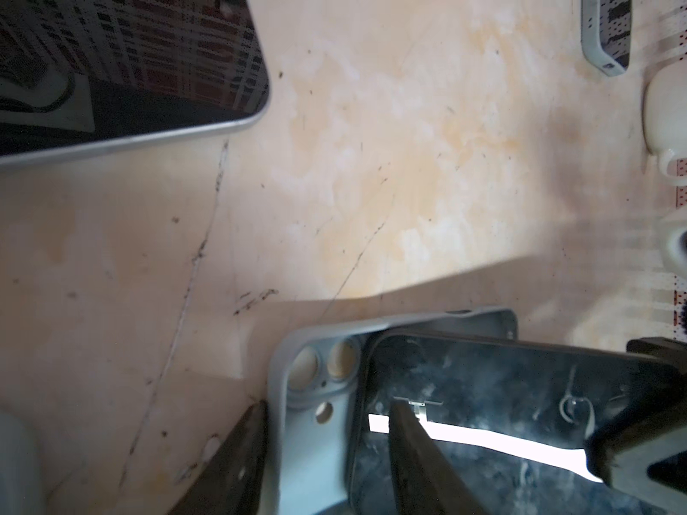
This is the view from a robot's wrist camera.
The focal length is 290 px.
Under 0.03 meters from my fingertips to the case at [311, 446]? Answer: Yes.
